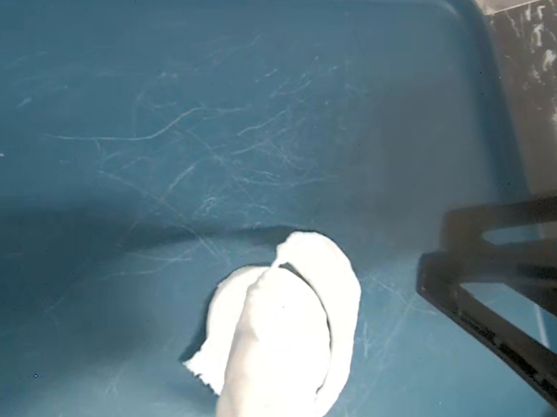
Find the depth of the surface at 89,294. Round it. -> 18cm.
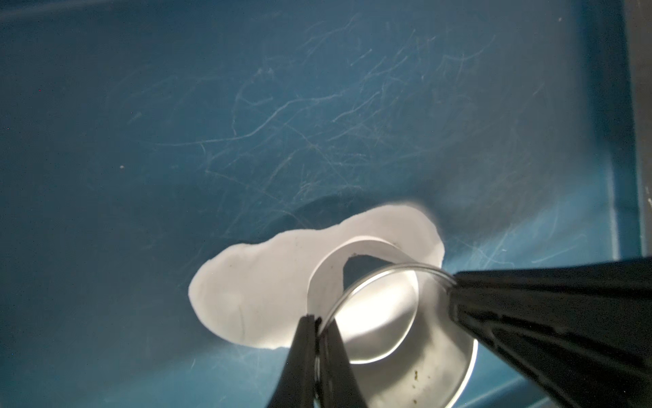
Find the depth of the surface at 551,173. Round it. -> 14cm.
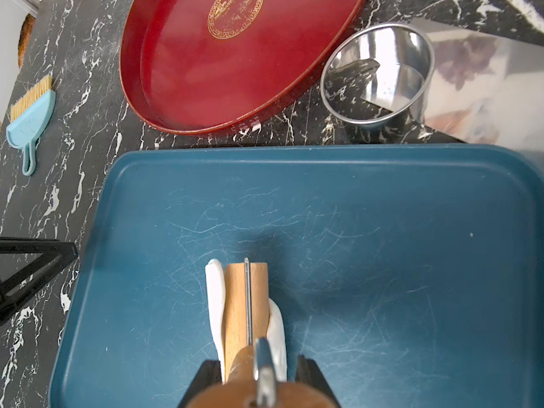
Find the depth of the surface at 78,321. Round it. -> 29cm.
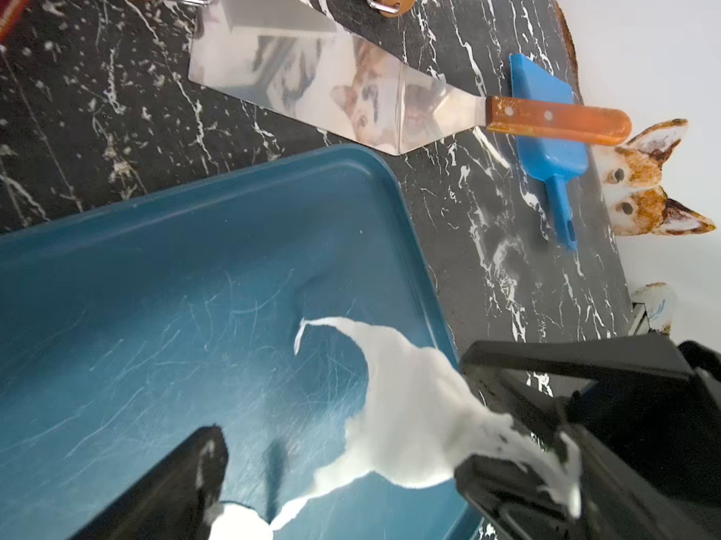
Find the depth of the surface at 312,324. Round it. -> 20cm.
